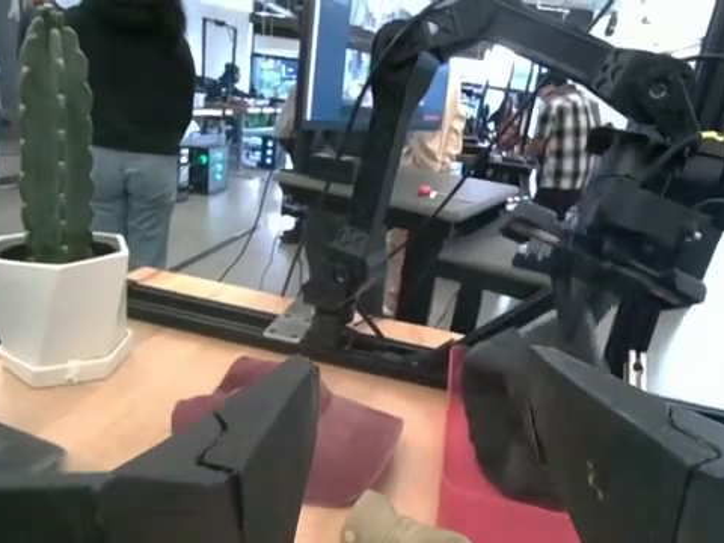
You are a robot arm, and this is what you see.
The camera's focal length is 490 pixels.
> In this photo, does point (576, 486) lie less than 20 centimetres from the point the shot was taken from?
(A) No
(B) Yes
(B)
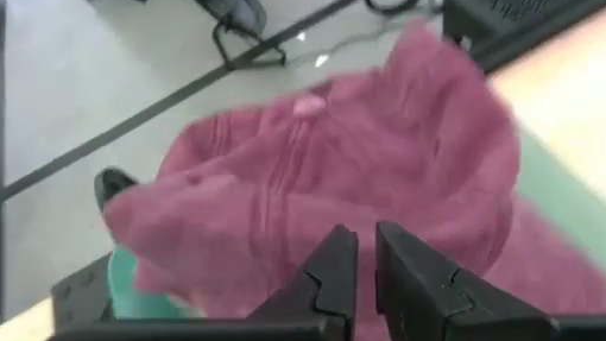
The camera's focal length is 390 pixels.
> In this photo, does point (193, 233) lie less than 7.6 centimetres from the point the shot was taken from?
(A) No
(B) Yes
(A)
